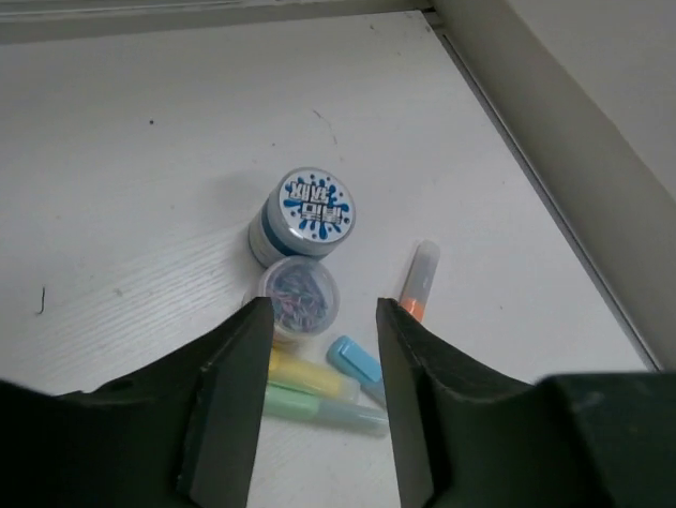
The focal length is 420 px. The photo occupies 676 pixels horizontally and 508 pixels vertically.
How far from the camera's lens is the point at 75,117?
31.7 cm

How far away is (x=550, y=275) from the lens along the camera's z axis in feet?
1.68

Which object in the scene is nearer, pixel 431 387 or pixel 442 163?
pixel 431 387

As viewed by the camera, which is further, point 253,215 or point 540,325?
point 540,325

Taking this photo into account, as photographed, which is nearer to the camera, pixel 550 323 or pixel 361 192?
pixel 361 192

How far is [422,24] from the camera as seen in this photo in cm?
57.7

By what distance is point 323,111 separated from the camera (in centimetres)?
43.4

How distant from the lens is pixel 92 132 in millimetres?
319

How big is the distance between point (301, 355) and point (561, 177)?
1.530 feet

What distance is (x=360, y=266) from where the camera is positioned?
0.39m

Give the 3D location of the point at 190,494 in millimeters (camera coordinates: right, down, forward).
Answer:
(-27, 43, 74)

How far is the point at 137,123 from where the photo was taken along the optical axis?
1.108 feet

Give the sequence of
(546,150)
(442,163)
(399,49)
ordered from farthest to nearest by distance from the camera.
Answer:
1. (546,150)
2. (399,49)
3. (442,163)

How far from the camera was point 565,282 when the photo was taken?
520mm

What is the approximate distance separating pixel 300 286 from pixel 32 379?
6.81 inches

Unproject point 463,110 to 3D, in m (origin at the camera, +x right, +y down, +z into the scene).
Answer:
(0.164, -0.187, 0.549)

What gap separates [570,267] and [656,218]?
0.12 m

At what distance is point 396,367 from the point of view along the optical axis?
104 millimetres

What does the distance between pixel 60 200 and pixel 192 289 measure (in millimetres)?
108

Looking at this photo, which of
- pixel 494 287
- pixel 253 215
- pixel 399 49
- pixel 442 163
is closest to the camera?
pixel 253 215

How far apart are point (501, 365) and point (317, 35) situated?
0.41m

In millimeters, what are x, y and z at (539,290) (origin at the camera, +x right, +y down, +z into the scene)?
(239, 44, 493)

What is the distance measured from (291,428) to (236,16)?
0.40m
